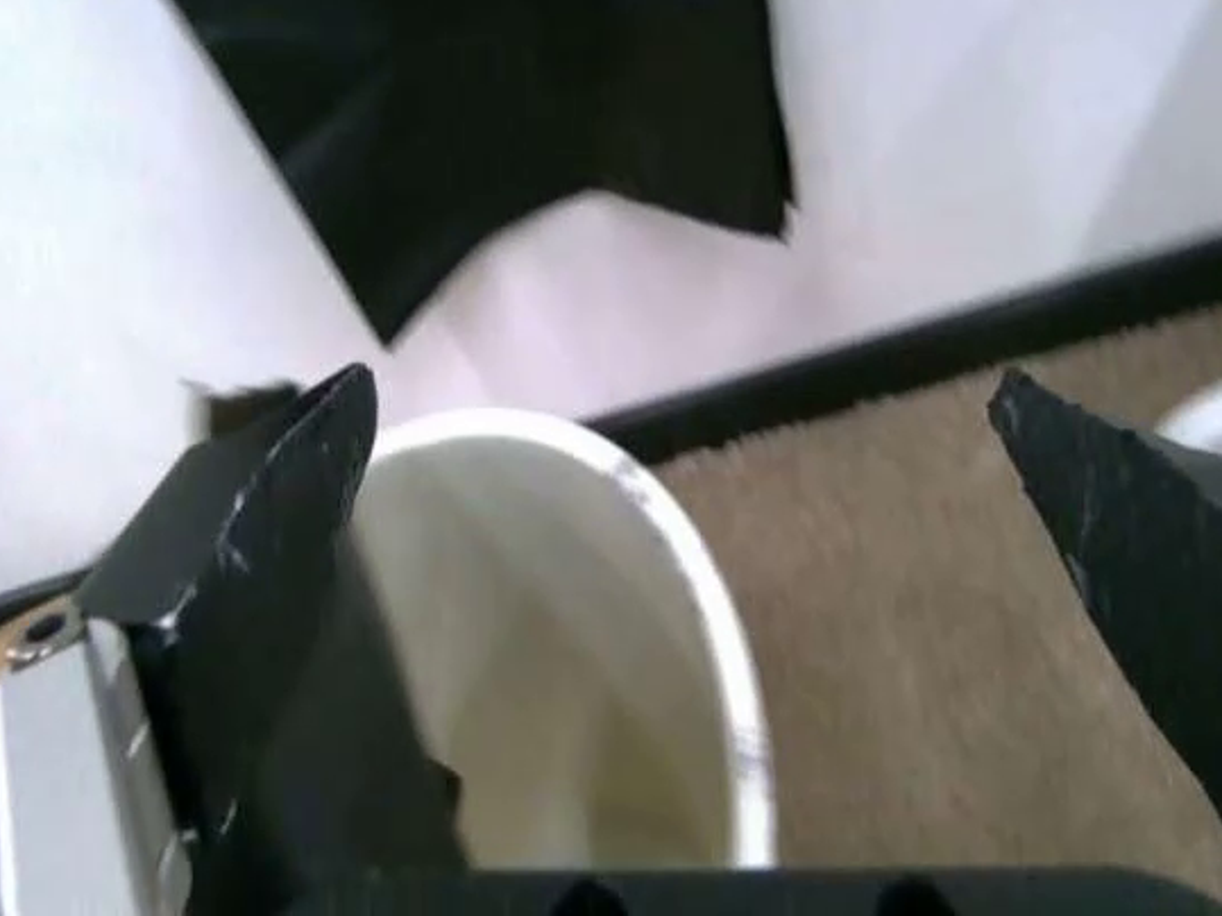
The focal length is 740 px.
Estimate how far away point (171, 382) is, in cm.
57.6
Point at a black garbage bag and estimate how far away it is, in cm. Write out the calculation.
Pixel: (465, 26)
Edge pixels: (229, 84), (764, 14)
Span in the image = √((764 − 229)² + (84 − 14)²) = 540 px
Real span ≈ 26.4 cm
Depth = focal length × real span ÷ span in the image = 740 × 26.4 ÷ 540 = 36.2 cm
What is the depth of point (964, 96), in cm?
45.3
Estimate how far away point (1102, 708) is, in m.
0.424
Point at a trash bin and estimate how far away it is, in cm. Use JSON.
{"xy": [561, 615], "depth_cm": 35.9}
